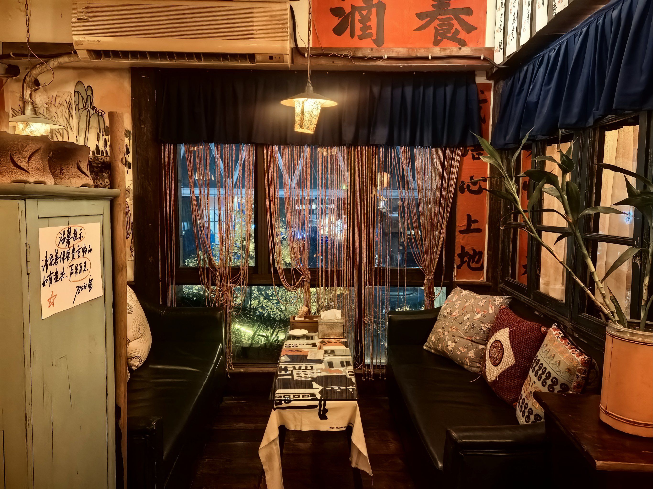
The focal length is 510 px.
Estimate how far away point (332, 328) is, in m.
3.27
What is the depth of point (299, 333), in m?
3.27
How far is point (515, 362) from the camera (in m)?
2.58
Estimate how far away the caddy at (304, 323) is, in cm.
344.7
